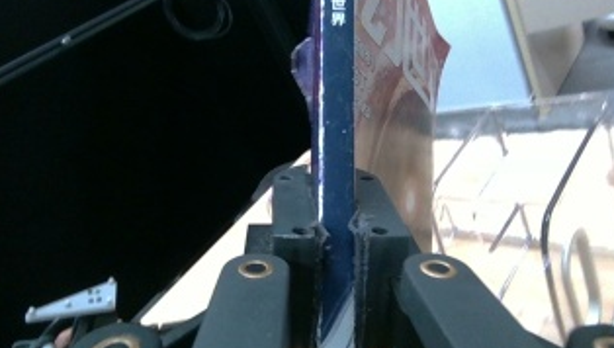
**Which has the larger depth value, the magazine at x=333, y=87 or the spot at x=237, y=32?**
the spot at x=237, y=32

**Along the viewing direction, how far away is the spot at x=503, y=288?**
37.3 centimeters

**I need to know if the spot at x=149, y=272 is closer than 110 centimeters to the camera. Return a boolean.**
false

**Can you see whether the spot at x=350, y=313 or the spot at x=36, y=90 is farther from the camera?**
the spot at x=36, y=90

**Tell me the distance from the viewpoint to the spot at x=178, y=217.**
157.0 centimeters

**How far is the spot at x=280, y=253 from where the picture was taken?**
8.0 centimeters

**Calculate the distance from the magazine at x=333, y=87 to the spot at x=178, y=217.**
157.0 centimeters

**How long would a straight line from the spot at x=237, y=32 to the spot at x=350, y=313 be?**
170.4 centimeters

